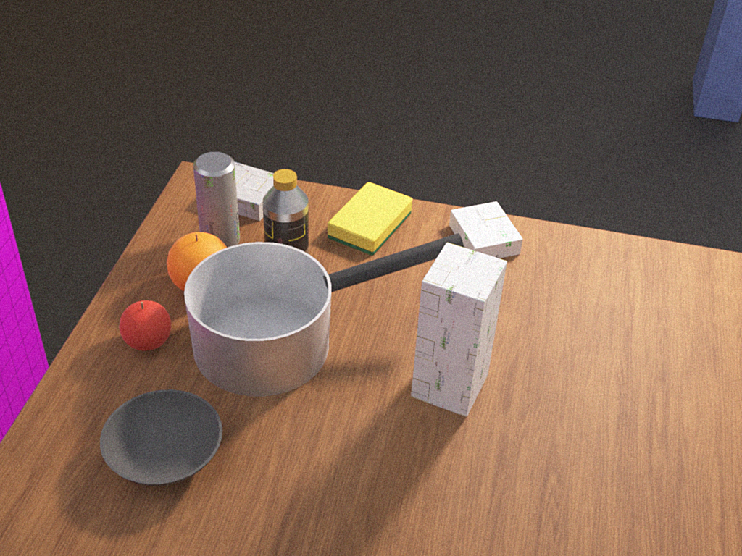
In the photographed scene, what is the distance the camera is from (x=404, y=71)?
9.963 feet

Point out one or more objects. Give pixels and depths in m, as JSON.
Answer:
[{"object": "pot", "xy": [272, 308], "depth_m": 1.260}, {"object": "can", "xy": [217, 197], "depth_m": 1.275}]

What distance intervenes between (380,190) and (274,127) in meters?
1.428

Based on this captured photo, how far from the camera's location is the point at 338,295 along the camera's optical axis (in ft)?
4.226

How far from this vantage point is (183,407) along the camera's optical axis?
1112 millimetres

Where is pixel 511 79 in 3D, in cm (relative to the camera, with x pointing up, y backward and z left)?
(60.8, -302.5, -43.1)

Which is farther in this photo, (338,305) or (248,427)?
(338,305)

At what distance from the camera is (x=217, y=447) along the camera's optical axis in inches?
41.49

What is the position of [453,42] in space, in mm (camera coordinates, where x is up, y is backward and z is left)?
(759, -3185, -265)

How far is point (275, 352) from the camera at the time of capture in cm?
110.6

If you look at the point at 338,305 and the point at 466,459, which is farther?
the point at 338,305

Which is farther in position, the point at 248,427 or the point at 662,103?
the point at 662,103

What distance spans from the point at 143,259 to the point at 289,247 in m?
0.237

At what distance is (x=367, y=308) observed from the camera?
1.271 metres

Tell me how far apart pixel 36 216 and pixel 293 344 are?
154.0 centimetres

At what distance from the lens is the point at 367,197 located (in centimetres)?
140.1

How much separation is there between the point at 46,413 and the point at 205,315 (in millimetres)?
222

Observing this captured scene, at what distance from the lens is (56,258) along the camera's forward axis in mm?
2330
